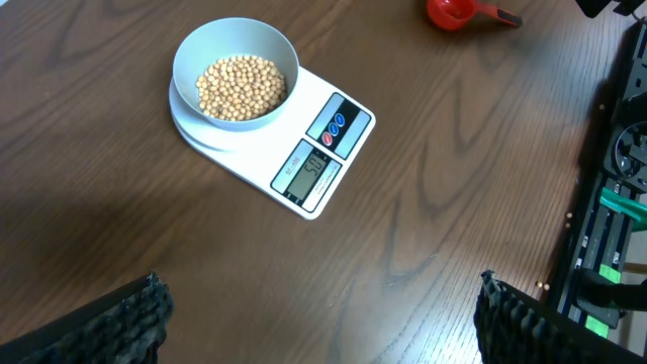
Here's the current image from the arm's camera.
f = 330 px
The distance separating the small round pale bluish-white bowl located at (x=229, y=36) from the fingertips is 330 millimeters.
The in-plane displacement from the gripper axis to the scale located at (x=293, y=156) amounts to 36 millimeters to the left and 62 millimeters down.
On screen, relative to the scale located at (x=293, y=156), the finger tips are lower.
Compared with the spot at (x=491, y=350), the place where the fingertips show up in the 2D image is higher.
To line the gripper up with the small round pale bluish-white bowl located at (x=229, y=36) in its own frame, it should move 103 millimeters to the left and 58 millimeters up.
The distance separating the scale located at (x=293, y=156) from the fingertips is 277 millimeters.
